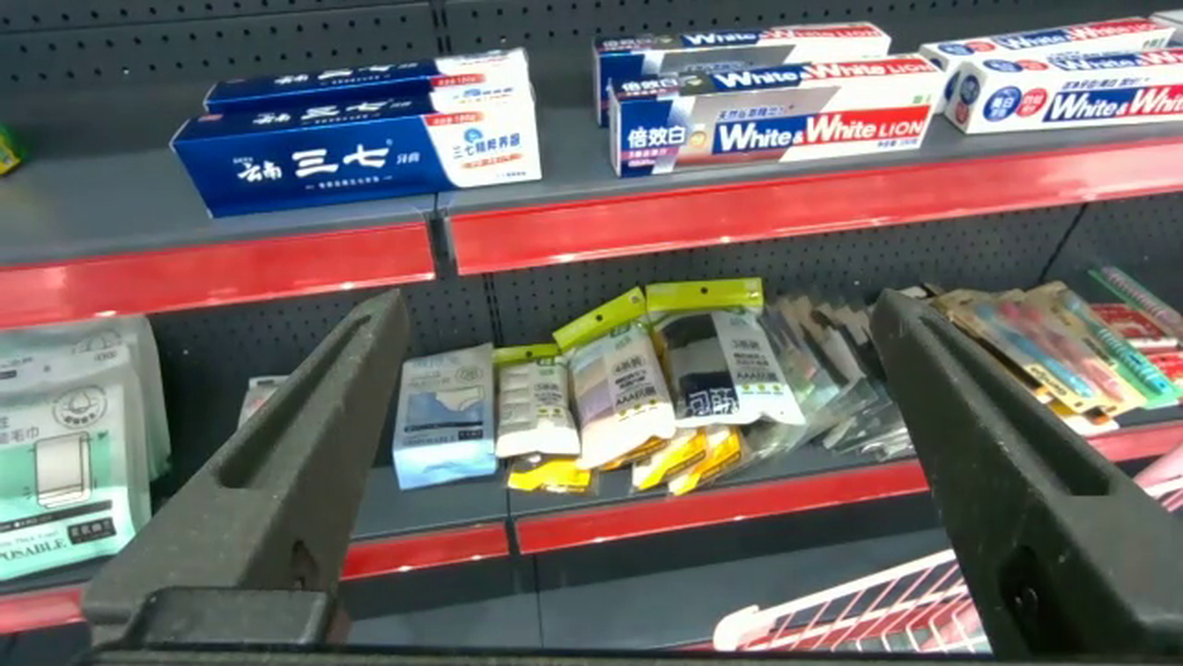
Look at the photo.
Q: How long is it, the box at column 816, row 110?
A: Around 229 mm
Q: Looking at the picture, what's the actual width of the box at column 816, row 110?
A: Around 63 mm
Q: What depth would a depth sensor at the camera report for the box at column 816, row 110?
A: Around 415 mm
